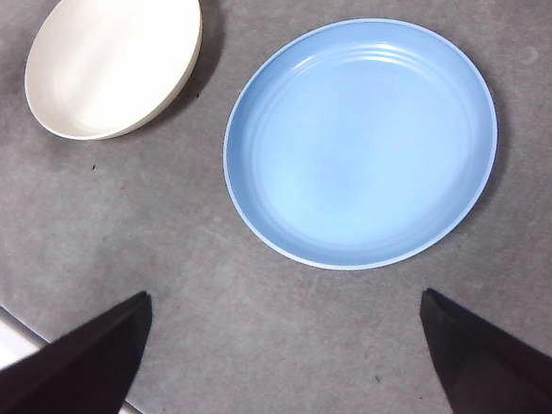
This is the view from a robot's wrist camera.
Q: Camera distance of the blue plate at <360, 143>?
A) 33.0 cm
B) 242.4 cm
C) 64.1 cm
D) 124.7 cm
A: A)
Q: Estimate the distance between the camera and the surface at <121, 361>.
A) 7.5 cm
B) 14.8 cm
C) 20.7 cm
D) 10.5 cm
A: D)
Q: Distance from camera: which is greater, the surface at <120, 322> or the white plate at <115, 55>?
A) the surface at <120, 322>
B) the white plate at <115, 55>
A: B)
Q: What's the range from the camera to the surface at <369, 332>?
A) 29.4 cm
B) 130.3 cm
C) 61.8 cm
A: A)
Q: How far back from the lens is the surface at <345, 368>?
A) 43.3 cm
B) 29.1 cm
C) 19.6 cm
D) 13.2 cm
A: B)
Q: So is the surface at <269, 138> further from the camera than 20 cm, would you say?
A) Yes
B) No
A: A)
